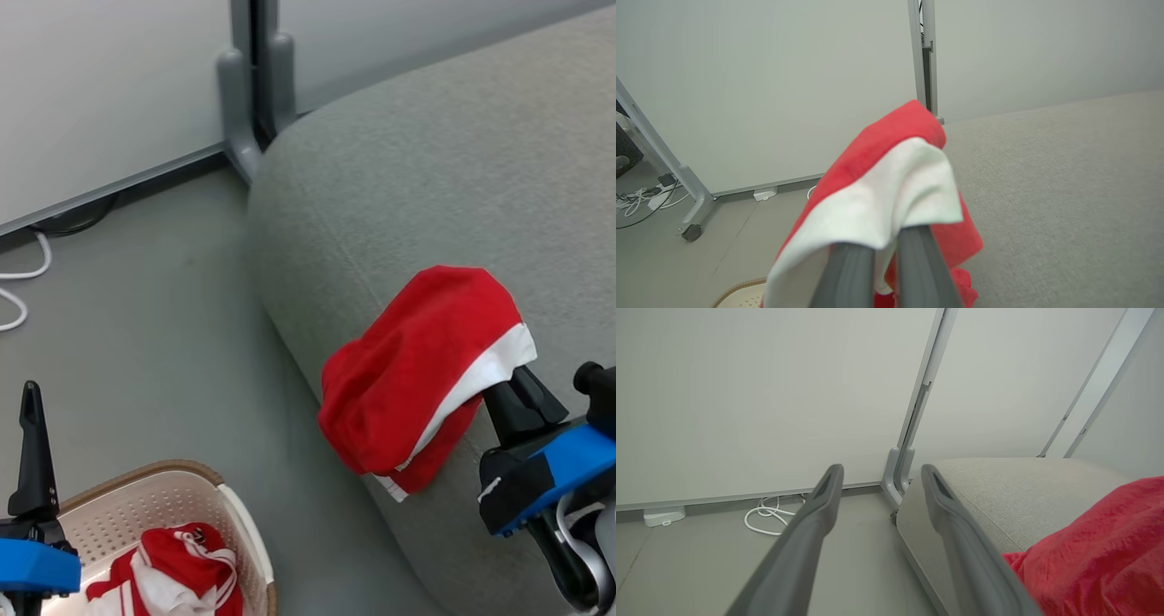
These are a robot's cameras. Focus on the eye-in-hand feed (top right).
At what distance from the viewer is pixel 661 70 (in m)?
0.616

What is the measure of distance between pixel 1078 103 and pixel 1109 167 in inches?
10.57

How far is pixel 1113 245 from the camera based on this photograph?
18.8 centimetres

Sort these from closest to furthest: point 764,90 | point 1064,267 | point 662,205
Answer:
point 1064,267
point 764,90
point 662,205

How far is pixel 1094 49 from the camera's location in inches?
26.09

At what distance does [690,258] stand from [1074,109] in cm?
122.4

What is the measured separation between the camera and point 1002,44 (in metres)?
0.646

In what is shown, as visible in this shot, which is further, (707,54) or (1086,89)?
(1086,89)

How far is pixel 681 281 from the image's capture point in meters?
0.634

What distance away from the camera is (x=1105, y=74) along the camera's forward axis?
0.711 metres

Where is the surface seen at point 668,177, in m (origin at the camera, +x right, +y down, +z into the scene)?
(-1.246, 0.137, 1.133)

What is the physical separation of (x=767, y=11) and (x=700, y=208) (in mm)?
803

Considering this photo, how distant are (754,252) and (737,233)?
0.467 ft

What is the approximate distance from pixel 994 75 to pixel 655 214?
5.297ft

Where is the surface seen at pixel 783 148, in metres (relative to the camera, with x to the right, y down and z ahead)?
(-0.401, -0.014, 0.799)

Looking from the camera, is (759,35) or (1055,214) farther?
(759,35)

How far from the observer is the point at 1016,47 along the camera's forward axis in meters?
0.652

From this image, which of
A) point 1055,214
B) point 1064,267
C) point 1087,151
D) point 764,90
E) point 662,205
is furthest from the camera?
point 662,205

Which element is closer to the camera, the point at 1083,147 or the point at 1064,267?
the point at 1064,267

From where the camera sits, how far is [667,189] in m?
1.093

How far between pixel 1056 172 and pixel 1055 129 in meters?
0.130

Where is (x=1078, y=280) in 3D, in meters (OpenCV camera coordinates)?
(0.170, 0.114, 0.176)

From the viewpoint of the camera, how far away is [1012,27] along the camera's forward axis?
24.47 inches
